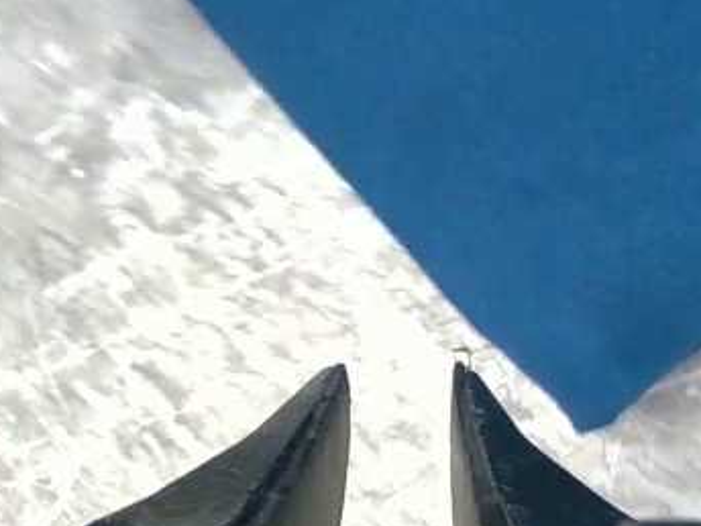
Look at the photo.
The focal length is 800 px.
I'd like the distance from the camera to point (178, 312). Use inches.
12.0 inches
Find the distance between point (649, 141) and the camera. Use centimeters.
19.4 centimeters
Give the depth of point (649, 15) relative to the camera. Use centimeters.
18.8 centimeters
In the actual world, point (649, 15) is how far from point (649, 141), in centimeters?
3.0 centimeters
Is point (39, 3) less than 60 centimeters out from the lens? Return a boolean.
True
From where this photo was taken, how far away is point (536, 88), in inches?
8.1 inches
